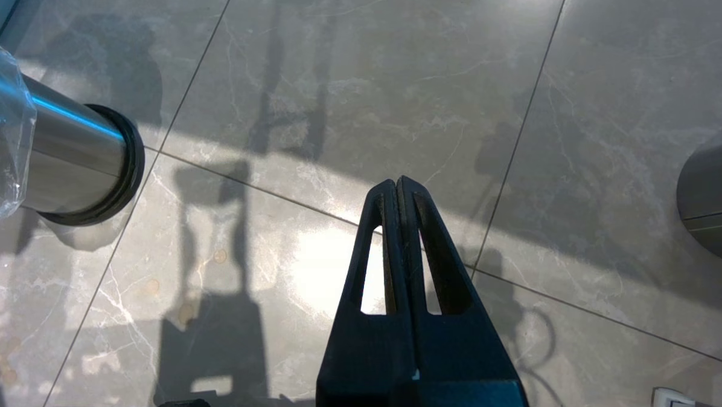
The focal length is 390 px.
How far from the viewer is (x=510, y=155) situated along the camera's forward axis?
638 mm

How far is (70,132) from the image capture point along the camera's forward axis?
22.23 inches

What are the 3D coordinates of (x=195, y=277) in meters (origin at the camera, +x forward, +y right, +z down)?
(0.654, -0.282, 0.127)

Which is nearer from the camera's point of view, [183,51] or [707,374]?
[707,374]

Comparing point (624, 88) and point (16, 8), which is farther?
point (16, 8)

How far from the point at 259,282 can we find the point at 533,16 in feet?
2.175

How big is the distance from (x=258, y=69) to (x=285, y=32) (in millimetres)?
85

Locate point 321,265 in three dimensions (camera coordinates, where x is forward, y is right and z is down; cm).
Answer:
(63.9, -6.6, 10.4)

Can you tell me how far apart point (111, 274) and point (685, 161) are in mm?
984

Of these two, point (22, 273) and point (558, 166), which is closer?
point (558, 166)

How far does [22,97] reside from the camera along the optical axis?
1.586 feet

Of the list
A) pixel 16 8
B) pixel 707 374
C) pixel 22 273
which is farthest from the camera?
pixel 16 8

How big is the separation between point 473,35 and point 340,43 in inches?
9.34

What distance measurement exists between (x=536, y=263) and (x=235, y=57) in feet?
2.083

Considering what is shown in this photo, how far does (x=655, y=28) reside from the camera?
2.148 feet

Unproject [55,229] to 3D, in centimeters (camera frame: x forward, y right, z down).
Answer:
(69.1, -55.0, 4.7)

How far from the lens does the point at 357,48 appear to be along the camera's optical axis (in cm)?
69.7

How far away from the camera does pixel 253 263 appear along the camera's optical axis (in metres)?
0.650

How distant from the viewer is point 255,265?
0.649 m

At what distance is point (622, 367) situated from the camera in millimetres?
571

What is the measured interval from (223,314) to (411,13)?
0.621 metres

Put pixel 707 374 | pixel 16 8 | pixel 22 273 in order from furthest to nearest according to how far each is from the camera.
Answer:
pixel 16 8, pixel 22 273, pixel 707 374

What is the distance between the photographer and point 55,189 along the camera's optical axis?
577 mm
